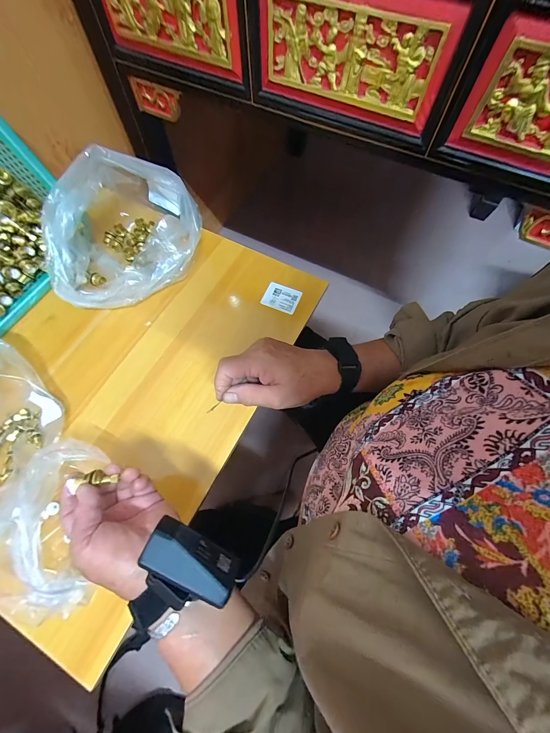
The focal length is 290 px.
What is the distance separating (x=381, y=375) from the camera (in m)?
0.346

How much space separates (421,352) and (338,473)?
0.557 feet

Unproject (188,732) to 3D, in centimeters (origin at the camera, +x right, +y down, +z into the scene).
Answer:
(-6.1, 25.8, 20.5)

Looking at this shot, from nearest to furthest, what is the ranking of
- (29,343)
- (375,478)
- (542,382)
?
(542,382) → (375,478) → (29,343)

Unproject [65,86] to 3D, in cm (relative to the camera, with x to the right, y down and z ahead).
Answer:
(-38.6, -51.6, 53.5)

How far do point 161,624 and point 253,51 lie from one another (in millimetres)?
667

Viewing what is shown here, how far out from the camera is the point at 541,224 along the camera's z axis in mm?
433

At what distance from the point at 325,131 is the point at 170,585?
59.6cm

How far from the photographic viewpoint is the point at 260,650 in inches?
8.82

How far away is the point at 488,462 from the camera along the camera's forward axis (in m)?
0.172

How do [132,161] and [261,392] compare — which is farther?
[132,161]

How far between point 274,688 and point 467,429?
0.759 ft

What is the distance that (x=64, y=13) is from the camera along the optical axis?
0.476m

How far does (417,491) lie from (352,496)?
51 mm

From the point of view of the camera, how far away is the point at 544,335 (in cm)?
16.6

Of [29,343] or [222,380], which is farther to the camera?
[29,343]

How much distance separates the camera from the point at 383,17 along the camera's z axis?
0.321 m

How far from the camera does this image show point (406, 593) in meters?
0.156

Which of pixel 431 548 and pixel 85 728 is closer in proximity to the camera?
pixel 431 548

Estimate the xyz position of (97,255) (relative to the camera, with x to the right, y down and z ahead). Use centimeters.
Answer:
(-30.5, -19.1, 50.0)

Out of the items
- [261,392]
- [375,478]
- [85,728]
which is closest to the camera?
[375,478]

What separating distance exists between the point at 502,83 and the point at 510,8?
0.060 m

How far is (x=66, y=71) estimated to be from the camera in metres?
0.524
